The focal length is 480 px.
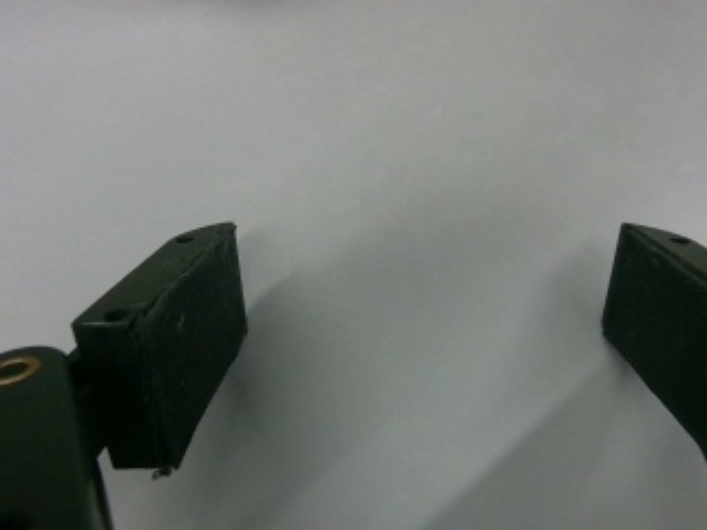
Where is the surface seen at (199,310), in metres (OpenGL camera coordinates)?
(-0.023, -0.007, -0.073)

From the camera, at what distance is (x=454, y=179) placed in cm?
11.3

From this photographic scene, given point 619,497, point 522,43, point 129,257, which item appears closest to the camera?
point 619,497

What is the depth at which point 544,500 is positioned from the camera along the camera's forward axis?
8.2cm

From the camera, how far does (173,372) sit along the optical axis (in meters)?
0.065

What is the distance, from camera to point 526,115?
4.74 inches

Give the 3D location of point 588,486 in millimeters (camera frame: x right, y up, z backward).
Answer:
(42, -40, -83)

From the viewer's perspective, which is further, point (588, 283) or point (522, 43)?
point (522, 43)

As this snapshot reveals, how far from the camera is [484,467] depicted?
86mm

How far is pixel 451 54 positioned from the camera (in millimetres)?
131

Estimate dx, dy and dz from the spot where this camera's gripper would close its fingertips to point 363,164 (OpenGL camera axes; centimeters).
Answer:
(-1.7, 3.1, -0.5)

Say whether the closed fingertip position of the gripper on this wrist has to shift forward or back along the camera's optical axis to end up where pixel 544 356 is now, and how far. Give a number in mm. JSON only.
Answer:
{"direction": "back", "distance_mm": 18}

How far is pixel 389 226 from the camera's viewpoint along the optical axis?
4.28 inches

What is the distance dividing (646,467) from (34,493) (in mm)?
92

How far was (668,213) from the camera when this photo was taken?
0.105m

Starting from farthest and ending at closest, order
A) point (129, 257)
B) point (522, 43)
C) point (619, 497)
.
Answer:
point (522, 43)
point (129, 257)
point (619, 497)

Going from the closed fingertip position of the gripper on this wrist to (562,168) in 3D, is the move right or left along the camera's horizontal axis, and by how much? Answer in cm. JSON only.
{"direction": "right", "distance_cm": 3.1}

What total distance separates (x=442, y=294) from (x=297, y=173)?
4.6cm

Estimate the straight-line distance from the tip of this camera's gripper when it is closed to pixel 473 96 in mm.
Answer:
54

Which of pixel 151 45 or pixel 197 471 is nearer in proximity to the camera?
pixel 197 471

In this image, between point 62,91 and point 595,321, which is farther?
point 62,91

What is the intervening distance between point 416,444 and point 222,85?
0.103 metres

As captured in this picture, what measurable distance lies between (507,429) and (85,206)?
106mm

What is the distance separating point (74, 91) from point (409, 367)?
115mm

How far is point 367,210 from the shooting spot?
0.111 meters

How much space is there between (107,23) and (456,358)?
0.452 ft

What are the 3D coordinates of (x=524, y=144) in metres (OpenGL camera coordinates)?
(0.043, 0.030, -0.116)
